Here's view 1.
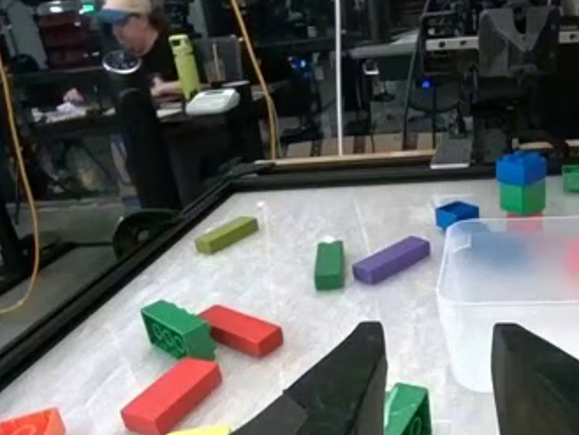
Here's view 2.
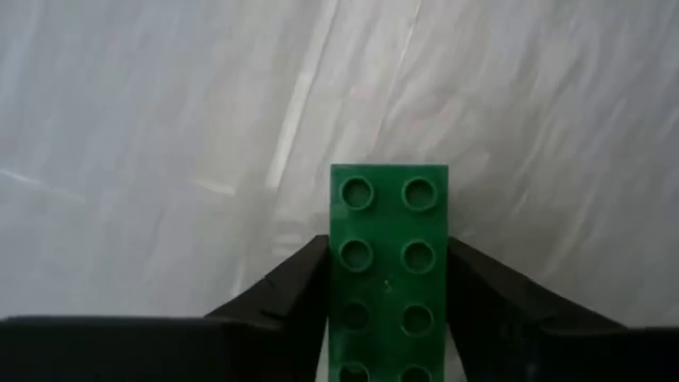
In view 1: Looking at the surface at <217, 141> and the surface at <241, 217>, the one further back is the surface at <217, 141>.
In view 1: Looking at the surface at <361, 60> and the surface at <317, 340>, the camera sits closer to the surface at <317, 340>.
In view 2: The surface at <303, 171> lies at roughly 120 mm from the camera.
